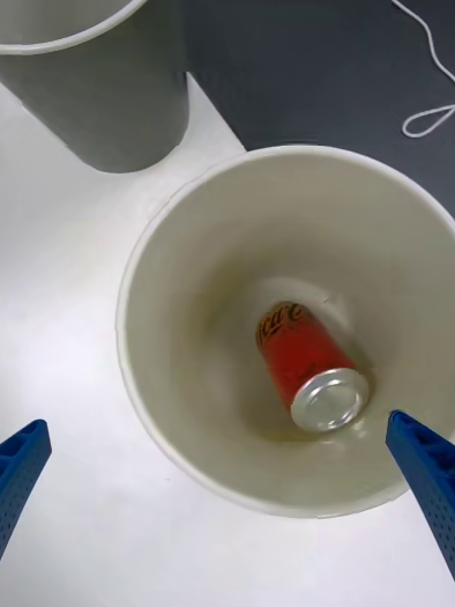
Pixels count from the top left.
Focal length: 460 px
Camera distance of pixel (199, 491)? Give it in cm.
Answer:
45.7
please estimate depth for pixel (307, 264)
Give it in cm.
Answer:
44.9
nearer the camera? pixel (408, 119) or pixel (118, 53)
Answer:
pixel (118, 53)
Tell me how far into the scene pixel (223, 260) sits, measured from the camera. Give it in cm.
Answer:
39.3
